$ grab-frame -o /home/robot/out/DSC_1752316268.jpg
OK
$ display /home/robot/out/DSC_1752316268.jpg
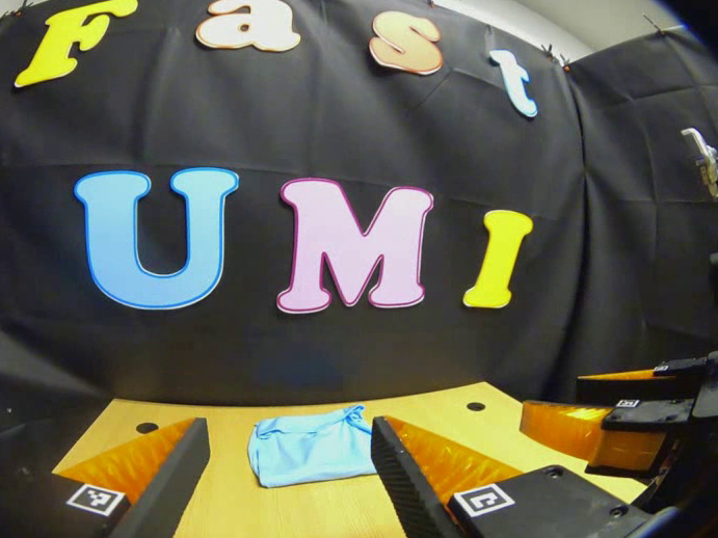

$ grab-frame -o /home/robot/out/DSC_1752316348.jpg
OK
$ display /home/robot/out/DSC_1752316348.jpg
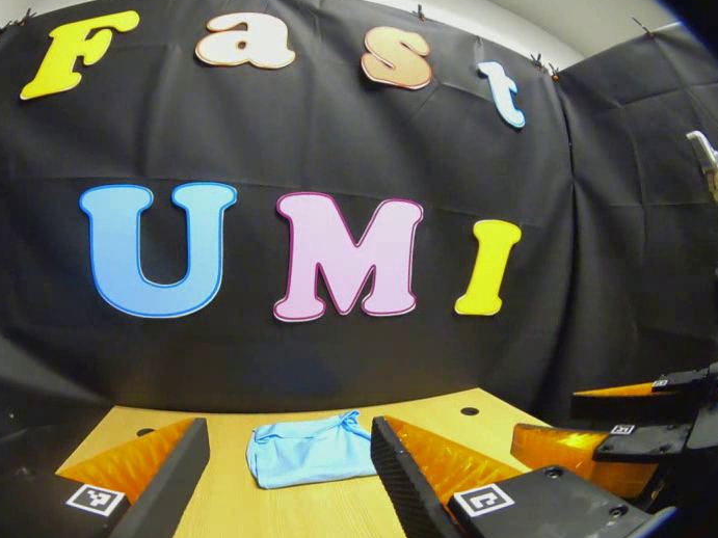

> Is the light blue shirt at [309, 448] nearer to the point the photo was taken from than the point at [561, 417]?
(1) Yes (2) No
1
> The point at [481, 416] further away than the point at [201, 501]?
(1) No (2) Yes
2
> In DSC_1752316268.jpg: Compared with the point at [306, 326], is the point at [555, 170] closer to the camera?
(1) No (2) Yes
1
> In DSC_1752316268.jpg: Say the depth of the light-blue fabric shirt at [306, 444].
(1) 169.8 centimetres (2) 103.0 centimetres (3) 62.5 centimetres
3
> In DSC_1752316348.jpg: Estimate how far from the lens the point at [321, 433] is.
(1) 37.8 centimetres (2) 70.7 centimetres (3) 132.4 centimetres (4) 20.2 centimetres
2
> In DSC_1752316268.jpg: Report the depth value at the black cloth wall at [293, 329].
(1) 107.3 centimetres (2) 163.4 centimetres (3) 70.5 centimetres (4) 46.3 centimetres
3
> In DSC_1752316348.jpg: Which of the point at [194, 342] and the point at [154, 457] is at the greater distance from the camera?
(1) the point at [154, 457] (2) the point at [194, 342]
2
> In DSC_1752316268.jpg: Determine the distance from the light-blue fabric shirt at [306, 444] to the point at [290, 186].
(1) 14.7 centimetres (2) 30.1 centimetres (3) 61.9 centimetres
3
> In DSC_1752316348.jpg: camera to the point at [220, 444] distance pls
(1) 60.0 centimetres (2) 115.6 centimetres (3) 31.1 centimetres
1
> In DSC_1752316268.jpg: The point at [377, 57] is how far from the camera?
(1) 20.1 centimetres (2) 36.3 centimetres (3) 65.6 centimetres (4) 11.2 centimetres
3
